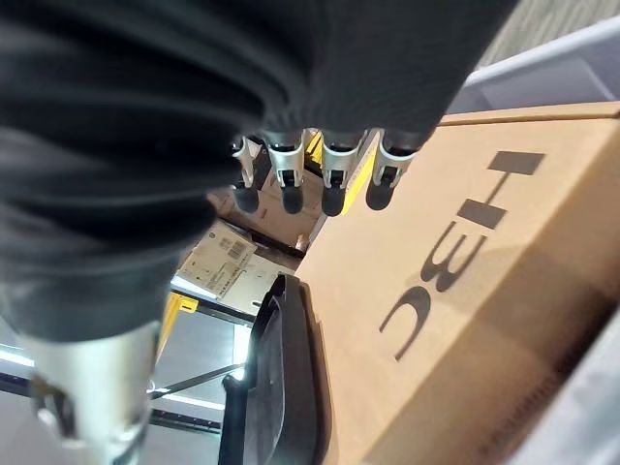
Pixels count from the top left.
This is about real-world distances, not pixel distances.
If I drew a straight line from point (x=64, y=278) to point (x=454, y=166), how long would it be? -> Close to 29.8 cm.
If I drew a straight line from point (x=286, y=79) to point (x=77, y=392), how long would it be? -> Close to 11.0 cm.
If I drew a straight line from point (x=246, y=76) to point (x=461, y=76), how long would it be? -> Close to 5.2 cm.
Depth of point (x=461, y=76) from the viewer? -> The depth is 7.4 cm.
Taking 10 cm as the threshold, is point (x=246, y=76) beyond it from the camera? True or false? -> False.
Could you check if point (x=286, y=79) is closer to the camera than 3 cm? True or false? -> False.
